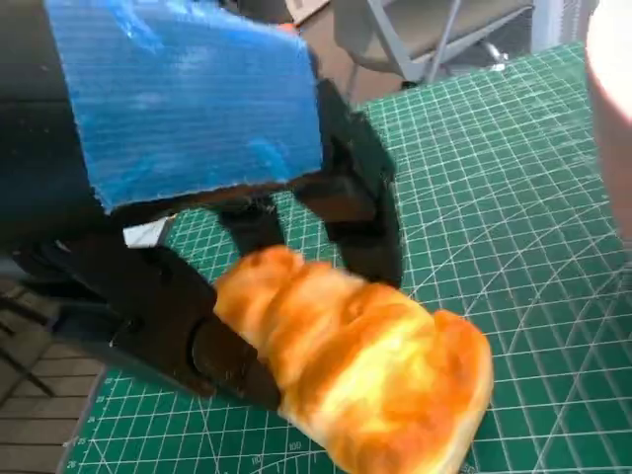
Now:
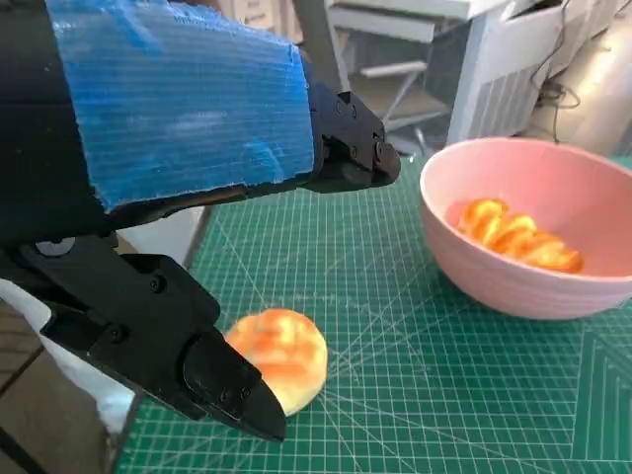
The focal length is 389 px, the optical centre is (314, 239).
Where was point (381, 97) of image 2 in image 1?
[431, 19]
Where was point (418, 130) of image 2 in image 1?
[490, 48]
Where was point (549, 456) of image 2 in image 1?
out of view
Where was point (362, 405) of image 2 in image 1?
out of view
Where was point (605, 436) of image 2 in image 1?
out of view
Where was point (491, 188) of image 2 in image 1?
out of view
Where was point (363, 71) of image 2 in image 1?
out of view
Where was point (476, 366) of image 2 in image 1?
out of view
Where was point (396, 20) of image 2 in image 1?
out of view
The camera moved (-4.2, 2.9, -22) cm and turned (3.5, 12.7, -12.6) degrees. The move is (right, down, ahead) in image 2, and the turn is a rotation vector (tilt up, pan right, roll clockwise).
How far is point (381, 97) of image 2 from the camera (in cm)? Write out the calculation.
Match in image 1: (431, 19)
Lens distortion: small
Corrected for the turn = (431, 19) rotated by (-3.5, -12.7, 12.6) degrees = (379, 78)
Parallax in y = 78 - 97 = -19 px
Pixels from centre = 78 - 239 = -161 px
Depth = (focal length · move down - pixels from centre · move ahead) / parallax = (389 · 2.9 - (-161) · (-22)) / (-19) = (1128.1 - 3542) / (-19) = -2413.9 / (-19) = 127.0 cm
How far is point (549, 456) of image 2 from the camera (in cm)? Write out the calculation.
Match in image 1: out of view, so can't triangulate
Estimated depth ≈ 24.7 cm
